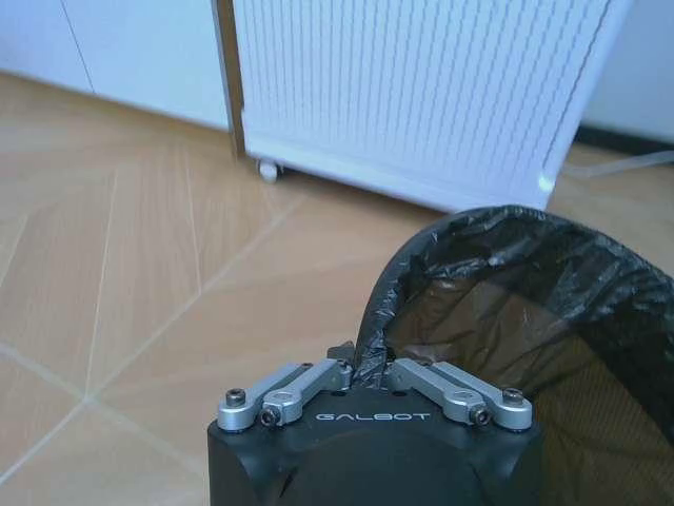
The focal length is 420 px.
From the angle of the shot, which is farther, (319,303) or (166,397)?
(319,303)

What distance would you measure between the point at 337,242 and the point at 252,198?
211 millimetres

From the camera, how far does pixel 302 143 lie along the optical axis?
74.7 cm

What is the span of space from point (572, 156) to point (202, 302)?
890 millimetres

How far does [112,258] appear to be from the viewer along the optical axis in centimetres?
66.5

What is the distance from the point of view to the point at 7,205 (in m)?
0.771

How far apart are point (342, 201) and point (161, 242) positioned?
33.4 cm

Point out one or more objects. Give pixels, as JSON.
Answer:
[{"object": "bin", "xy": [495, 300]}, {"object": "black liner", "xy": [527, 349]}]

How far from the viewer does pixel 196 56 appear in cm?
77.3

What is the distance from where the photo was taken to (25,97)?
115.9 centimetres

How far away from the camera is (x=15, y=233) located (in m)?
0.709

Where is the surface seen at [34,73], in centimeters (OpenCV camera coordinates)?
(-75.7, -46.5, 102.3)

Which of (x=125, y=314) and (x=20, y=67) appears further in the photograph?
(x=20, y=67)

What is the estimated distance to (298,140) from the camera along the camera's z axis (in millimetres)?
749

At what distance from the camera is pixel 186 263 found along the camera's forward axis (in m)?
0.661

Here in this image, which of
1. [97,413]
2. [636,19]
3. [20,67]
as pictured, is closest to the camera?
[97,413]

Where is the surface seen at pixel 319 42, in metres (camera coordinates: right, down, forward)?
(-0.029, -0.328, 0.624)

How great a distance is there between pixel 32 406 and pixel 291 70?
1.919ft
